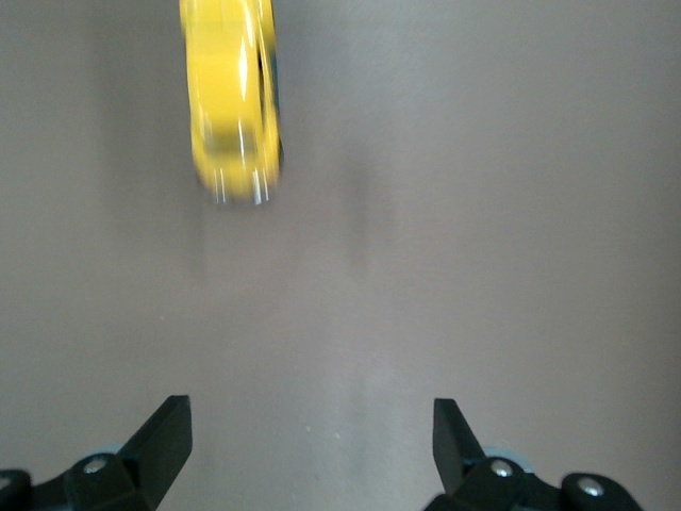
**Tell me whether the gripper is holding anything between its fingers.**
No, nothing is between them.

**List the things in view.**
A yellow toy car, a grey surface and two black gripper fingers are in view.

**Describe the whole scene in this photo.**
A yellow toy car, blurred as if by motion, is at the top of the view, left of centre and partly cut off by the edge. It sits on a plain grey surface with soft shadows and reflections. Two black gripper fingers with silver screws reach in from the bottom corners.

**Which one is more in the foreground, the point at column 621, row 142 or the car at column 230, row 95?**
The car at column 230, row 95

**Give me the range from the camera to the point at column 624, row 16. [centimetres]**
About 24.0 centimetres

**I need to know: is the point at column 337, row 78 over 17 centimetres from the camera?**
Yep

